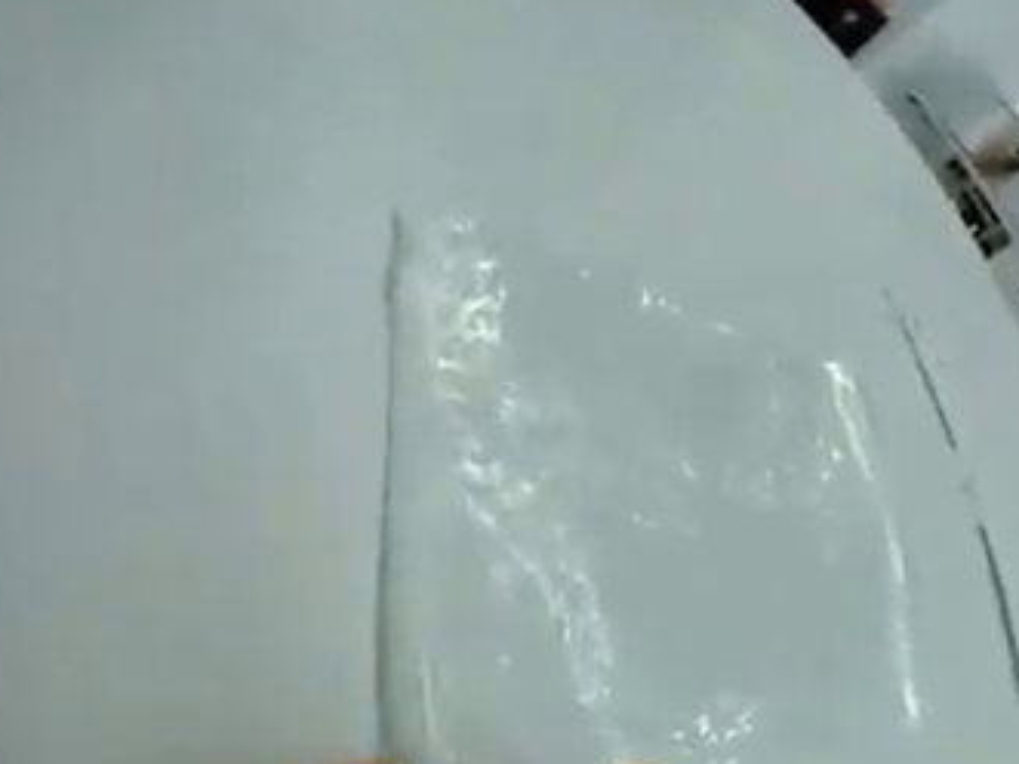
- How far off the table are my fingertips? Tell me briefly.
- I'd estimate 0.7in.
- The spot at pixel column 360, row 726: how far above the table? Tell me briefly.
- Its height is 0.0in.
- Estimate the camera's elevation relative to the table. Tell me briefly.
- The camera is at 5.4in.
